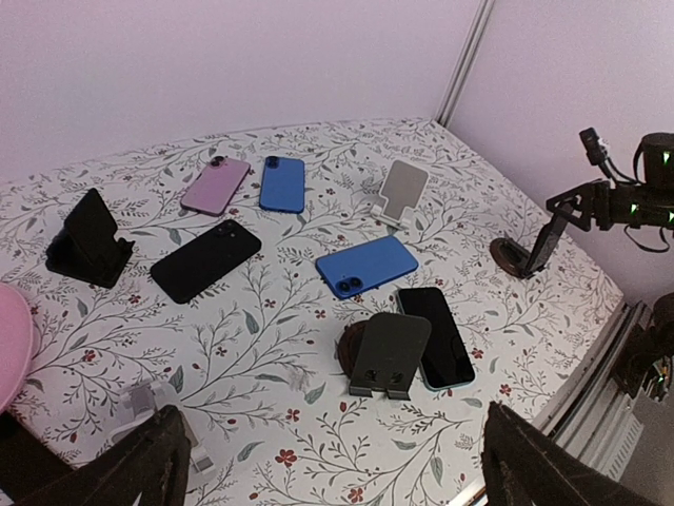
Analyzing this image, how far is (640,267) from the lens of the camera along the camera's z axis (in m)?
0.600

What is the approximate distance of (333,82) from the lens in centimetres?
72.6

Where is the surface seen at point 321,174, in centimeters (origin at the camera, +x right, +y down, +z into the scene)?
(-2.2, -13.2, 63.9)

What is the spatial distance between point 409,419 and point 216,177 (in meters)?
0.456

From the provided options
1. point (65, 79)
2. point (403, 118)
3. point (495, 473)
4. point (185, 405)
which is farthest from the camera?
point (403, 118)

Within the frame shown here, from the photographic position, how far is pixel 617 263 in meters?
0.649

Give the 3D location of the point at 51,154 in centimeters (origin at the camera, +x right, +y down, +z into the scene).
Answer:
(-49.6, -16.3, 48.1)

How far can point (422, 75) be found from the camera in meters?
0.840

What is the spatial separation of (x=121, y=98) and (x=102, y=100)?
3.4 cm

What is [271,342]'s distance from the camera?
392 mm

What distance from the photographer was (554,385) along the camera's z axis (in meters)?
0.421

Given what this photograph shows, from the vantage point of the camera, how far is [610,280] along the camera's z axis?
635 mm

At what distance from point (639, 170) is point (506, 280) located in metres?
0.431

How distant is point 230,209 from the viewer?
20.64 inches

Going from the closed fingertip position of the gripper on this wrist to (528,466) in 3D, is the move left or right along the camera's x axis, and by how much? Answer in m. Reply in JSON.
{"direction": "right", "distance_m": 0.045}

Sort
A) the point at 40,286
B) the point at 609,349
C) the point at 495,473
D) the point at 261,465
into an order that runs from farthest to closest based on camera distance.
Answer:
the point at 609,349, the point at 40,286, the point at 261,465, the point at 495,473

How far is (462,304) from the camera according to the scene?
495 millimetres

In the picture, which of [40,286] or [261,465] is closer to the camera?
[261,465]

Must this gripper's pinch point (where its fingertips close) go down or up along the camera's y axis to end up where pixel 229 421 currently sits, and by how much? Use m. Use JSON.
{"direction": "down", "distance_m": 0.120}

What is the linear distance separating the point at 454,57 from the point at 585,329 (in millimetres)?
743

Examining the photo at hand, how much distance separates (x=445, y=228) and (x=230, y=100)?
1.530ft

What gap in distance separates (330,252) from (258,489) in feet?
1.062

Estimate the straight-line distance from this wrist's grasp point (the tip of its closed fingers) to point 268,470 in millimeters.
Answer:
261

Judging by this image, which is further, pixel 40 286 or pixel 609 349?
pixel 609 349

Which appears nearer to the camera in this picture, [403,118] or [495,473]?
[495,473]

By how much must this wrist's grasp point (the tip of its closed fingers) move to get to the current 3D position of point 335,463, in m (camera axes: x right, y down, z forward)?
(0.001, 0.159, 0.216)

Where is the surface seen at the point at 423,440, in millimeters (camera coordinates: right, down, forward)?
(97, 208, 343)
